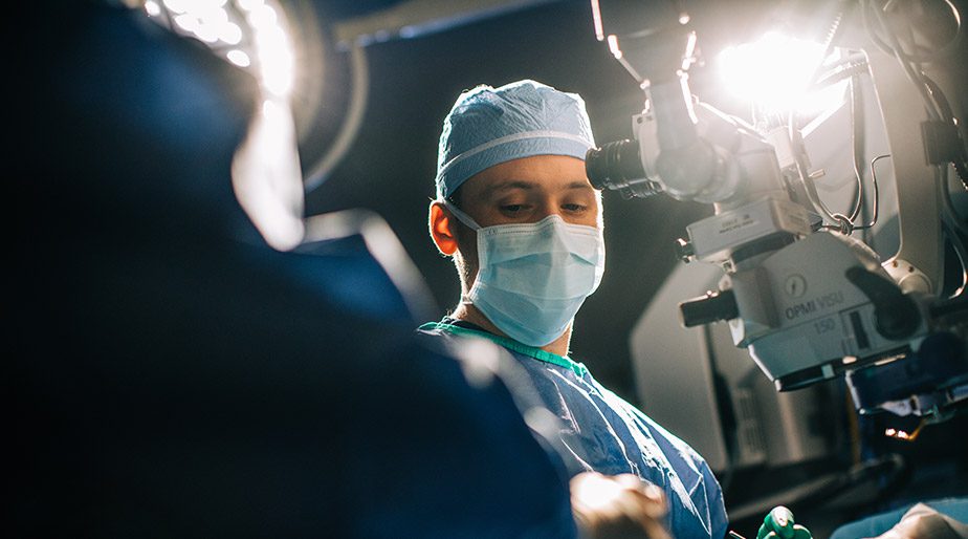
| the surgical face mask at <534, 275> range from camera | 106.7 cm. |
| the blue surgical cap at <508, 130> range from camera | 111.8 cm. |
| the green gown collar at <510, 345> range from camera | 106.1 cm. |
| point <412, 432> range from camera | 50.5 cm. |
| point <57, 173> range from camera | 48.6 cm. |
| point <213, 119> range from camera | 50.4 cm. |
